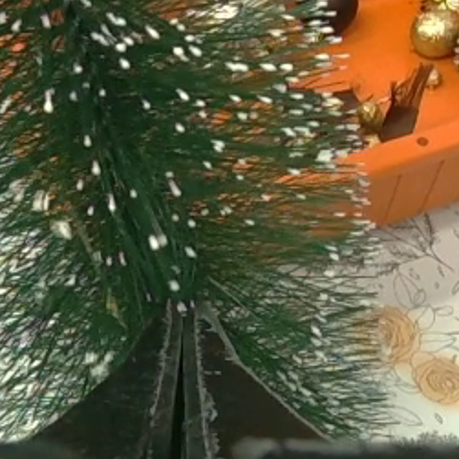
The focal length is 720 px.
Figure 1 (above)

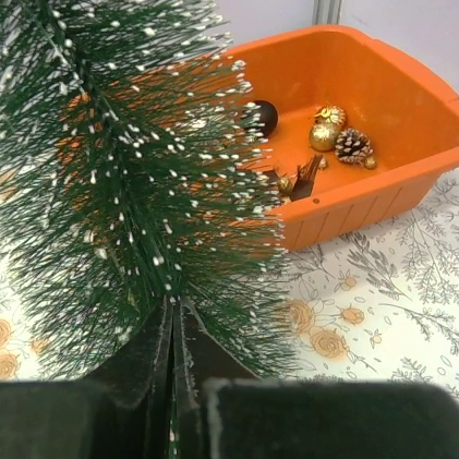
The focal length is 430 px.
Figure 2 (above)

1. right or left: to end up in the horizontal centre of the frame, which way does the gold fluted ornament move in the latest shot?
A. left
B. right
A
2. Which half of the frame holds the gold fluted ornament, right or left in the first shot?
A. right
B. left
A
